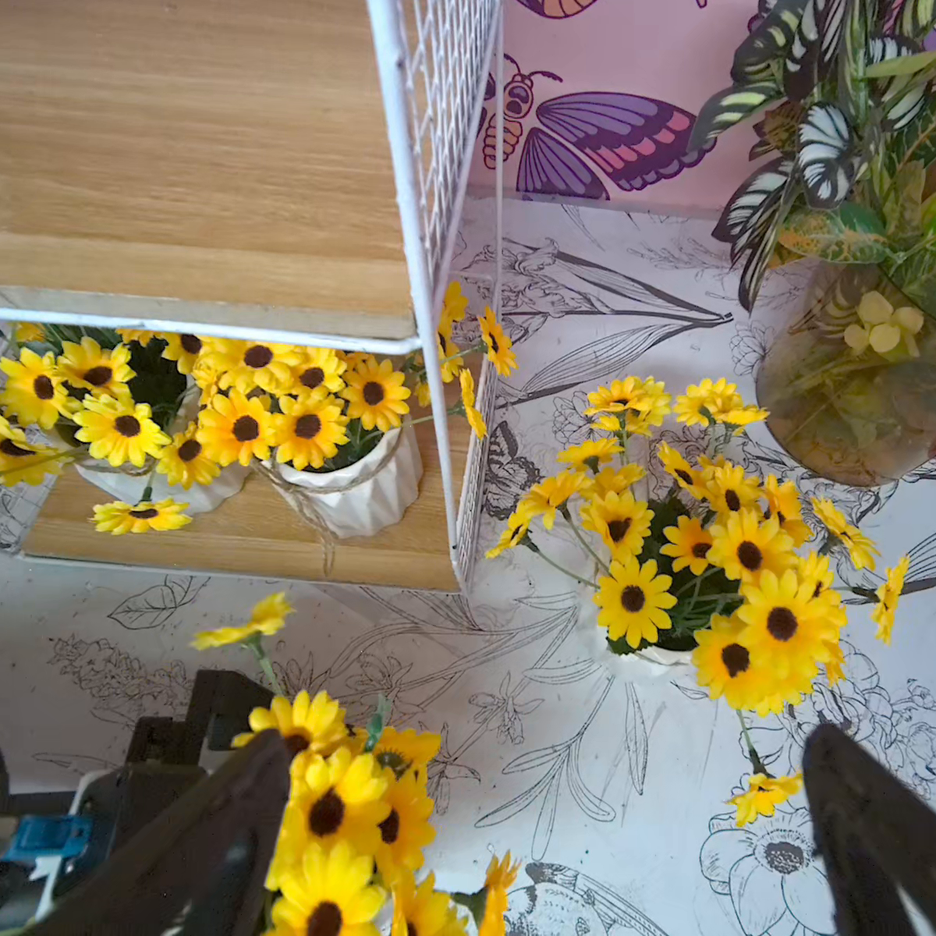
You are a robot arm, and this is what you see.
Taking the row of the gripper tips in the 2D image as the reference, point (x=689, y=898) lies below it.
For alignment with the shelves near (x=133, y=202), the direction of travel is left.
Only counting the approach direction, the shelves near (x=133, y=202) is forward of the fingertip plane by 4.1 in.
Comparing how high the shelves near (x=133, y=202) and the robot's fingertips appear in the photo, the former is higher.
